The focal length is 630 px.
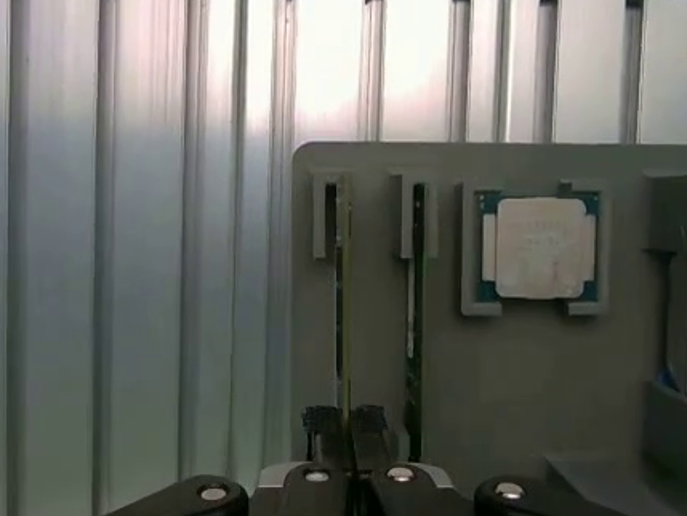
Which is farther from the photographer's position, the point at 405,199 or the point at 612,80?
the point at 612,80

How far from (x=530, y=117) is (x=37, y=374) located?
25.6cm

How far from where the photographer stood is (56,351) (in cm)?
28.5

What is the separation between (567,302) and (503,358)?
0.124 ft

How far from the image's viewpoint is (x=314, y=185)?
0.857ft

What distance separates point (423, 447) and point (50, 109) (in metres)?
0.228

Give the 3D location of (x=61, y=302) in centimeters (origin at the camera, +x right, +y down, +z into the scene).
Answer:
(-12.9, 2.0, 28.4)

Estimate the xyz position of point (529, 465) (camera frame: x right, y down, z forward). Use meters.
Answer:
(0.085, 0.095, 0.295)

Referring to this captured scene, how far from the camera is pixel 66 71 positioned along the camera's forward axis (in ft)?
0.907

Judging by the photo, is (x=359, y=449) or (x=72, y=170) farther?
(x=72, y=170)

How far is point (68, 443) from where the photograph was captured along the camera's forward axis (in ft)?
0.947

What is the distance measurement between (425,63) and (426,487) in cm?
22.1

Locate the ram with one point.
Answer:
(340, 306)

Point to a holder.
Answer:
(508, 387)

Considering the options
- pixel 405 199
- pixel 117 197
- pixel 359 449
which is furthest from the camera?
pixel 117 197

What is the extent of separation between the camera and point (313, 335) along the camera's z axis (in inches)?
11.16

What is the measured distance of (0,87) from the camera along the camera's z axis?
27.5 centimetres

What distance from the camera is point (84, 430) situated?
289mm

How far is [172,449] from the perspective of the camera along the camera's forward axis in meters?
0.292
